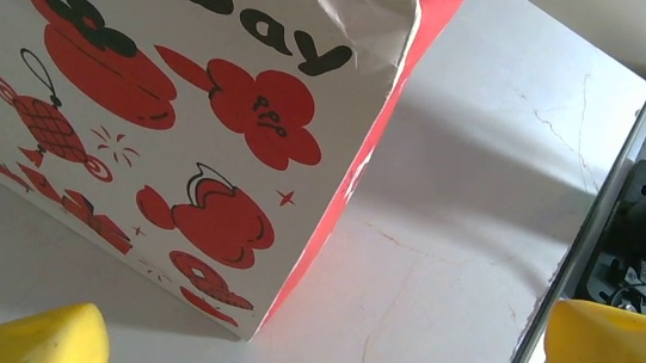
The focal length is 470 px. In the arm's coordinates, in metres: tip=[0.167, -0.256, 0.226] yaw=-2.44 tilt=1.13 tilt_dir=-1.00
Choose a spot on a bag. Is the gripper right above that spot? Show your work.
Bag: pixel (185, 92)
Spot straight below the gripper: below the picture
Error right in the picture ≈ -0.038 m
Error up in the picture ≈ 0.069 m
Picture right, in the arm's axes = (cos(yaw), sin(yaw)) = (cos(-2.44), sin(-2.44)) = (-0.764, -0.645)
Picture up, in the arm's axes = (-sin(yaw), cos(yaw)) = (0.645, -0.764)
Move = error right × picture right + error up × picture up = -0.038 × (-0.764, -0.645) + 0.069 × (0.645, -0.764) = (0.074, -0.028) m
Target = tip + move = (0.167, -0.256) + (0.074, -0.028) = (0.241, -0.284) m
Length of the move = √(0.074² + (-0.028)²) = 0.079 m
Lined up (within 0.02 m)? 0.079 ≥ 0.02, so no
